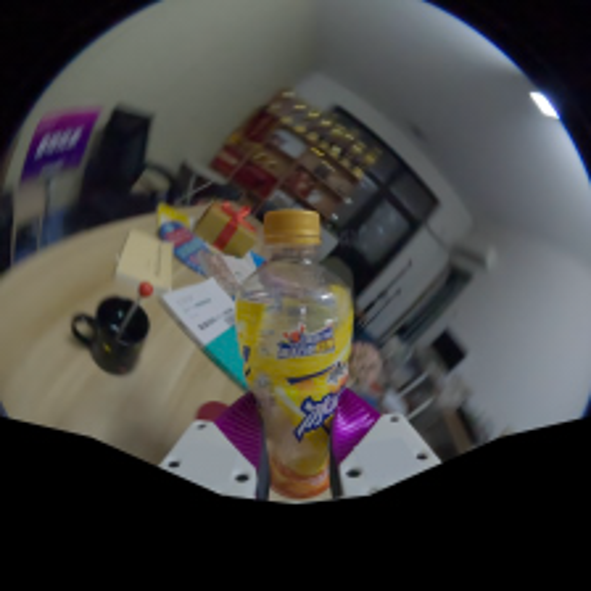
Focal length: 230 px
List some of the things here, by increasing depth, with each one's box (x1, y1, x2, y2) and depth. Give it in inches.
1. black mug: [71, 298, 150, 375], 8.4 in
2. red lollipop: [119, 282, 153, 340], 10.7 in
3. beige notebook: [116, 230, 174, 293], 17.2 in
4. white teal book: [161, 280, 248, 390], 18.8 in
5. blue snack bag: [158, 222, 211, 277], 24.3 in
6. gift box: [195, 203, 259, 259], 28.7 in

